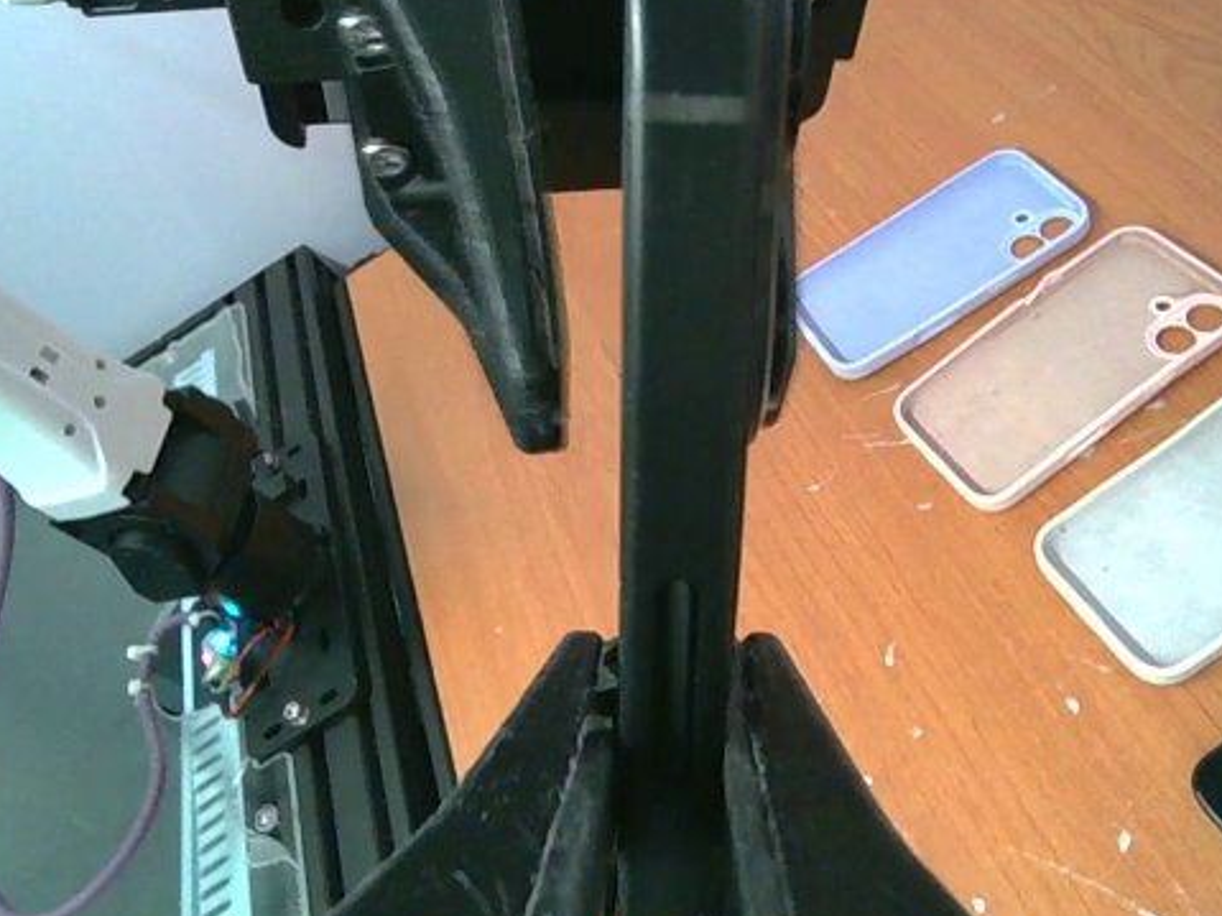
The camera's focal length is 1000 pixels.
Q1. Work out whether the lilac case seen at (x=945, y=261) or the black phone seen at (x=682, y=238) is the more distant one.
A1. lilac case

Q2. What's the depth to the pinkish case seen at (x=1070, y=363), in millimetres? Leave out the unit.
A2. 456

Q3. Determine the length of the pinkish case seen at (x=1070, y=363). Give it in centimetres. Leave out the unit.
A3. 15.4

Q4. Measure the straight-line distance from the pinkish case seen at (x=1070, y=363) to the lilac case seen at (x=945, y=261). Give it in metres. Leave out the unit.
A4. 0.090

